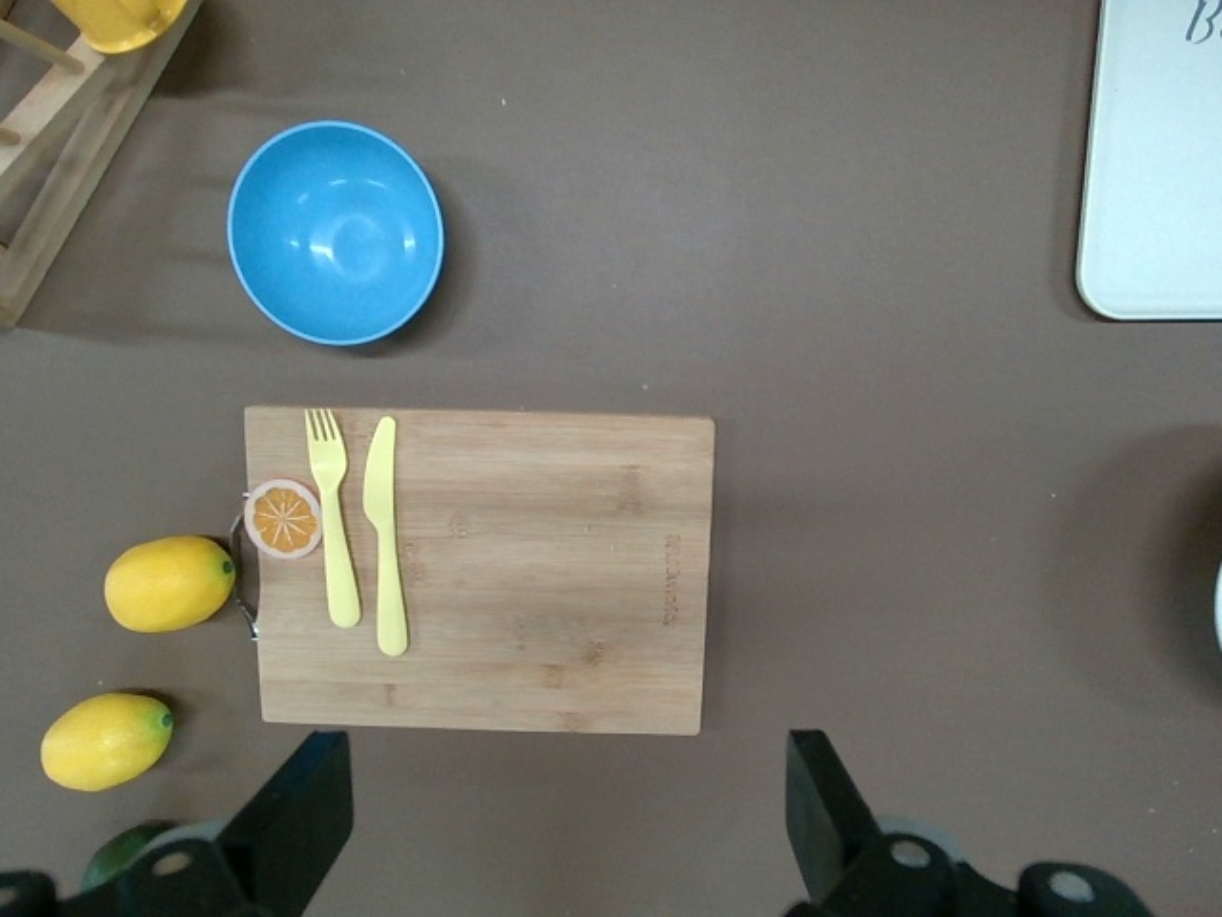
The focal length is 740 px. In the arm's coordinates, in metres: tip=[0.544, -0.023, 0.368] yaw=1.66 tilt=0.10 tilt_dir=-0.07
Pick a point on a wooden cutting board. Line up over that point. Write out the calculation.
Wooden cutting board: pixel (554, 530)
Going straight down, the gripper lands at: (611, 455)
Gap right in the picture ≈ -0.042 m
Gap up in the picture ≈ -0.052 m
Picture right, in the arm's axes = (cos(yaw), sin(yaw)) = (cos(1.66), sin(1.66)) = (-0.089, 0.996)
Picture up, in the arm's axes = (-sin(yaw), cos(yaw)) = (-0.996, -0.089)
Move = gap right · picture right + gap up · picture up = -0.042 · (-0.089, 0.996) + (-0.052) · (-0.996, -0.089) = (0.056, -0.037) m
New position = tip + move = (0.544, -0.023) + (0.056, -0.037) = (0.600, -0.060) m
Length of the move = √(0.056² + (-0.037)²) = 0.067 m
Lined up before moving (within 0.02 m)? 0.067 ≥ 0.02, so no
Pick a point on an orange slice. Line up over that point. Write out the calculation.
Orange slice: pixel (281, 514)
Going straight down, the gripper lands at: (611, 455)
Gap right in the picture ≈ -0.237 m
Gap up in the picture ≈ -0.038 m
Picture right, in the arm's axes = (cos(yaw), sin(yaw)) = (cos(1.66), sin(1.66)) = (-0.089, 0.996)
Picture up, in the arm's axes = (-sin(yaw), cos(yaw)) = (-0.996, -0.089)
Move = gap right · picture right + gap up · picture up = -0.237 · (-0.089, 0.996) + (-0.038) · (-0.996, -0.089) = (0.059, -0.233) m
New position = tip + move = (0.544, -0.023) + (0.059, -0.233) = (0.603, -0.256) m
Length of the move = √(0.059² + (-0.233)²) = 0.240 m
Lined up before moving (within 0.02 m)? 0.240 ≥ 0.02, so no
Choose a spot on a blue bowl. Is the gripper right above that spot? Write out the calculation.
Blue bowl: pixel (337, 239)
Going straight down, the gripper lands at: (611, 455)
Gap right in the picture ≈ -0.184 m
Gap up in the picture ≈ 0.152 m
Picture right, in the arm's axes = (cos(yaw), sin(yaw)) = (cos(1.66), sin(1.66)) = (-0.089, 0.996)
Picture up, in the arm's axes = (-sin(yaw), cos(yaw)) = (-0.996, -0.089)
Move = gap right · picture right + gap up · picture up = -0.184 · (-0.089, 0.996) + 0.152 · (-0.996, -0.089) = (-0.135, -0.197) m
New position = tip + move = (0.544, -0.023) + (-0.135, -0.197) = (0.409, -0.220) m
Length of the move = √((-0.135)² + (-0.197)²) = 0.239 m
Lined up (within 0.02 m)? 0.239 ≥ 0.02, so no
